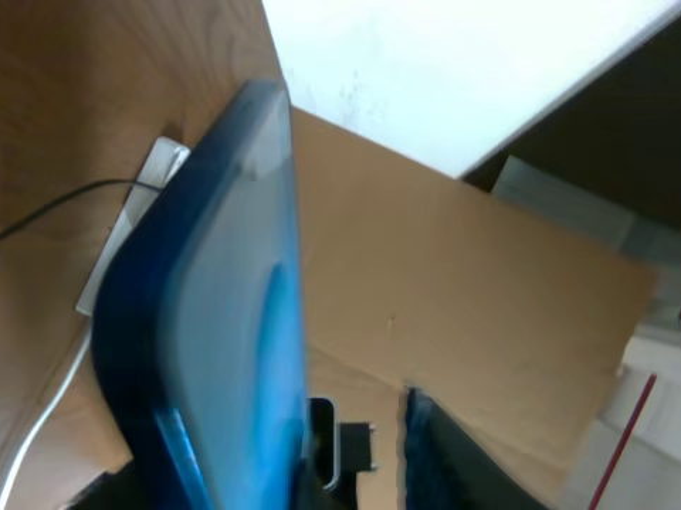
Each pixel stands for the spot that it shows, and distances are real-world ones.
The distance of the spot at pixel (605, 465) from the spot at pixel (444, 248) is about 262.3 cm.
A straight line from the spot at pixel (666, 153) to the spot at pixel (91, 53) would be 98.3 cm long.
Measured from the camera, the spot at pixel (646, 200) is 89.3 cm away.
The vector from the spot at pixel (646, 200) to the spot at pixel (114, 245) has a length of 92.2 cm.
